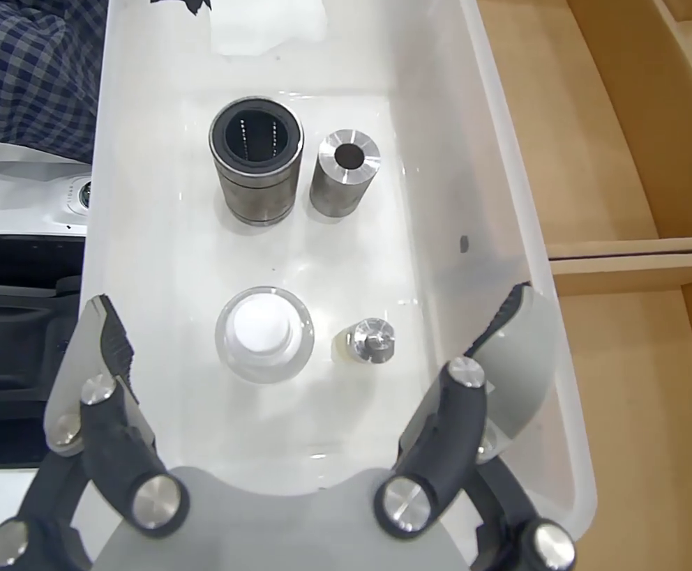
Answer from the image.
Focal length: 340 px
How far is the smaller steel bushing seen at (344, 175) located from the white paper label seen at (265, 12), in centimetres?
11.6cm

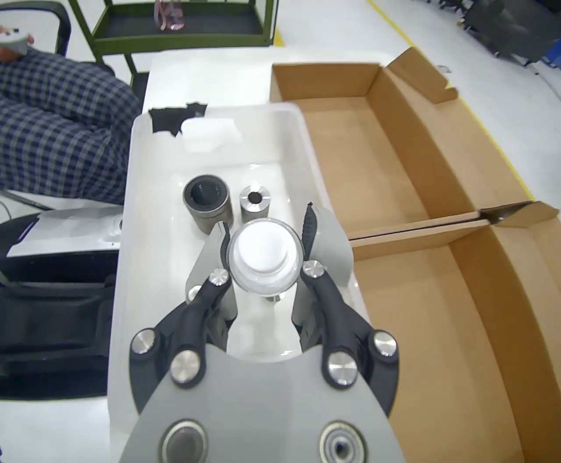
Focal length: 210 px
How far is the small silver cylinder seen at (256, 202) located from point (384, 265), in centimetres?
19.7cm

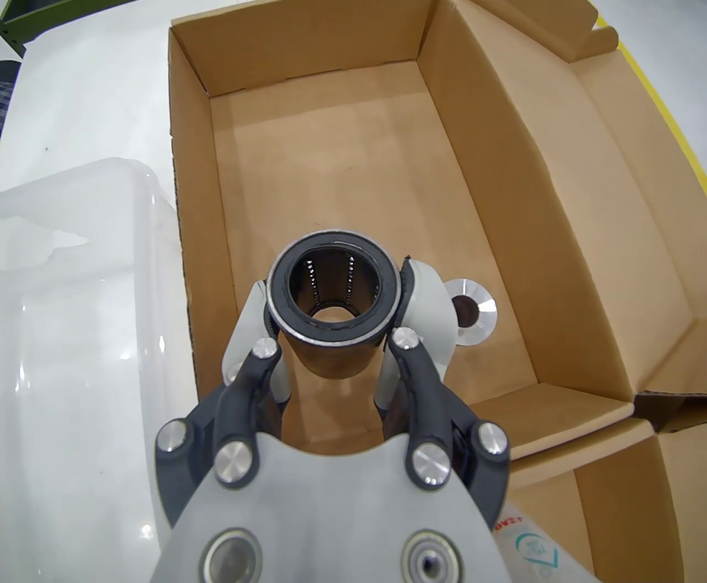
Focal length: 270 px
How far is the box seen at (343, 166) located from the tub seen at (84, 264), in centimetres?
21.2cm

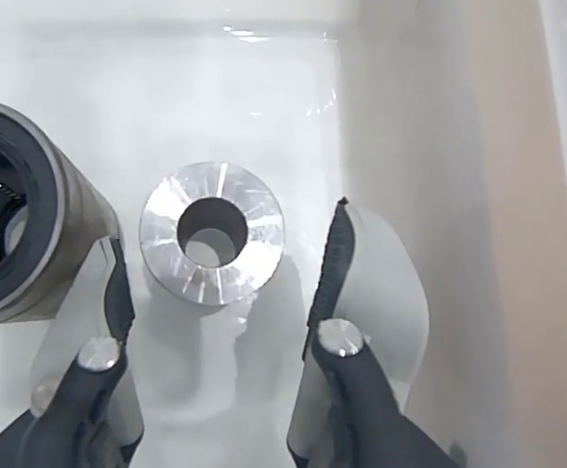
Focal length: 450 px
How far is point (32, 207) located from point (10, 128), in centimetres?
1.9cm

